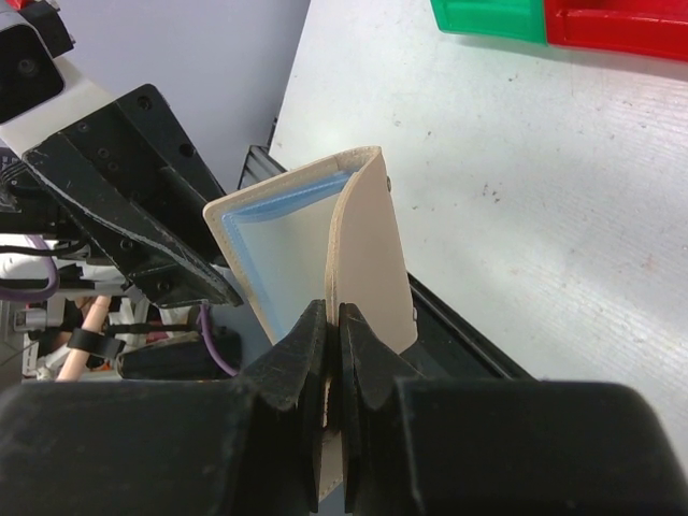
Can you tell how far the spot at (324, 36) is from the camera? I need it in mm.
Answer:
616
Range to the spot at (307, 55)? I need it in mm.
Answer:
650
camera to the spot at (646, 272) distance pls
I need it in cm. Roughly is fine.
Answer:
29
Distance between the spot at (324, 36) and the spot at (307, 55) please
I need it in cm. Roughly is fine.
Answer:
4
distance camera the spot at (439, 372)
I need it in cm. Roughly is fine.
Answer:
43
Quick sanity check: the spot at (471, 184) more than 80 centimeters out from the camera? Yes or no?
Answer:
no
